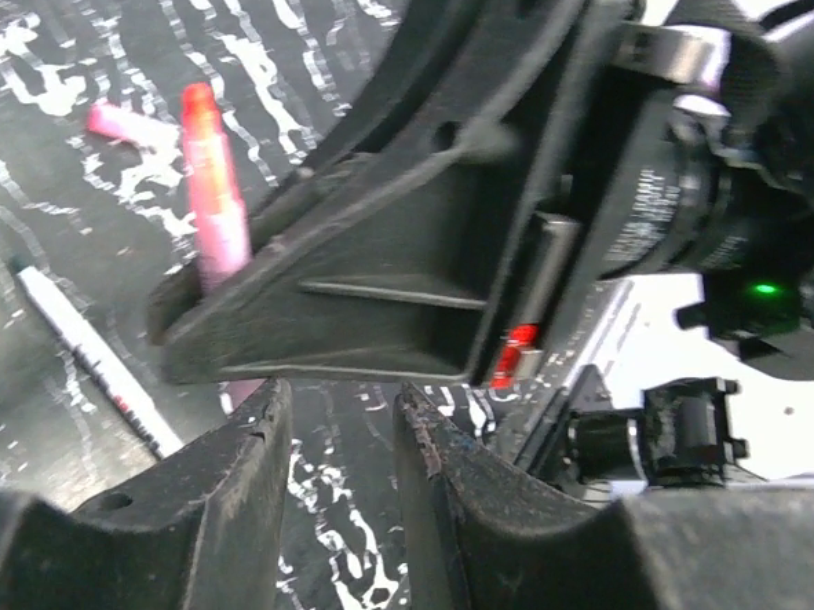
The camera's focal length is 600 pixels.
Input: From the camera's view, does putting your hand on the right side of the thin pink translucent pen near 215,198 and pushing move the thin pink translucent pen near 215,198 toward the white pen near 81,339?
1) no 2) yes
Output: 2)
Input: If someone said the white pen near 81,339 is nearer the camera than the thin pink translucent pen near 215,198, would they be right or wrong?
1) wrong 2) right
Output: 1)
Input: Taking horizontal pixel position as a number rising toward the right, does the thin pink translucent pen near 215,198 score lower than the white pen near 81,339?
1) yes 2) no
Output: 2)
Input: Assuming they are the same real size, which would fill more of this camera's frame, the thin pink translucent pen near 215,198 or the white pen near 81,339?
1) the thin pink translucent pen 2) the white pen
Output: 1)
